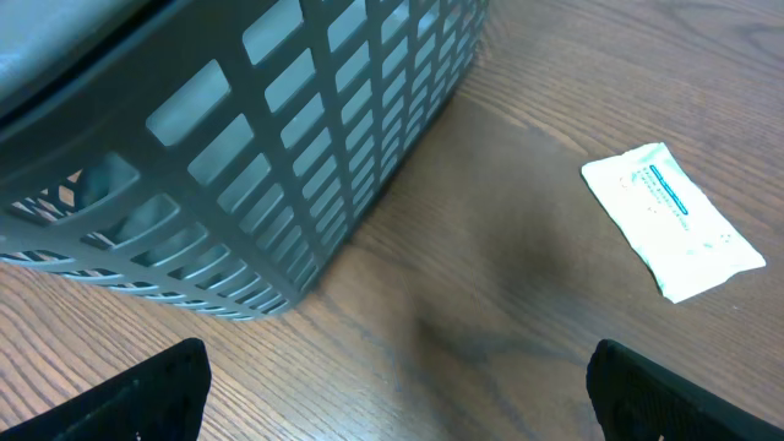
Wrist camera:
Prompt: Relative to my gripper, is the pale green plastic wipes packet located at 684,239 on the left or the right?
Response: Right for the pale green plastic wipes packet located at 684,239.

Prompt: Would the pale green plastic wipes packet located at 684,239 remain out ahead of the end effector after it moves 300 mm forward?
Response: no

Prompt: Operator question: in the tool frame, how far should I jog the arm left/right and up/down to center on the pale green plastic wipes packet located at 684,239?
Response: To center the pale green plastic wipes packet located at 684,239 on the tool axis, the gripper moves 233 mm right and 81 mm down.

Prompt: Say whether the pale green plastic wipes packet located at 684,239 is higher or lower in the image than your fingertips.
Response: The pale green plastic wipes packet located at 684,239 is higher in the image.

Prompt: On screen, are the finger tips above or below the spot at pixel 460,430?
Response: The finger tips appear above the spot at pixel 460,430 in the camera image.

